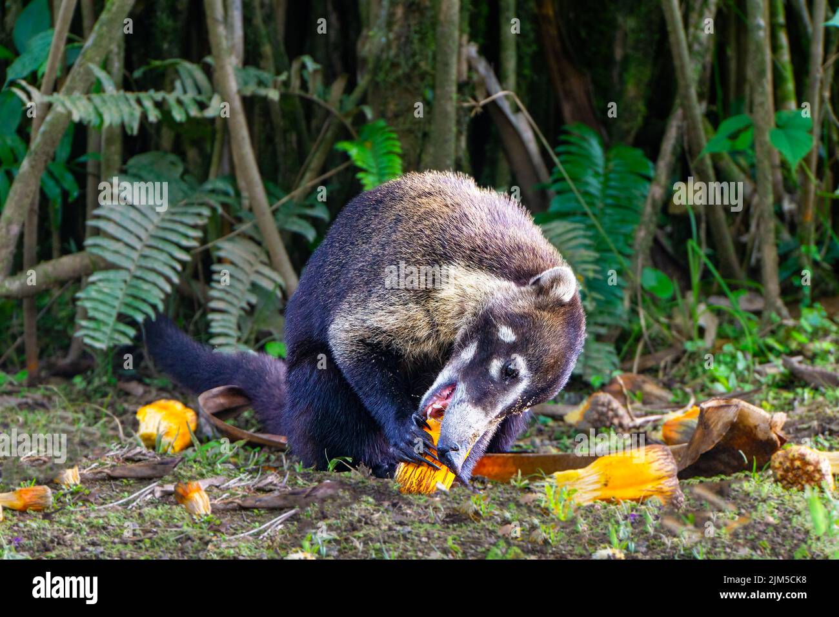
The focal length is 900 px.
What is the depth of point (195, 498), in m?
3.229
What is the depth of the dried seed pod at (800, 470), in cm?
340.4
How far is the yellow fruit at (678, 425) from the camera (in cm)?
416.4
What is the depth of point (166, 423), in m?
4.434
